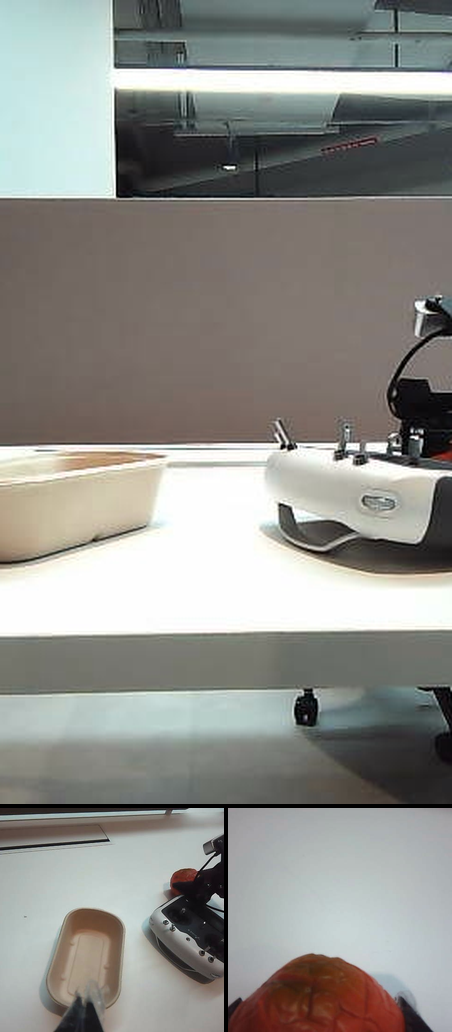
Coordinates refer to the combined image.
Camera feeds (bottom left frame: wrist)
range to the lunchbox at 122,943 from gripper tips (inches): 11
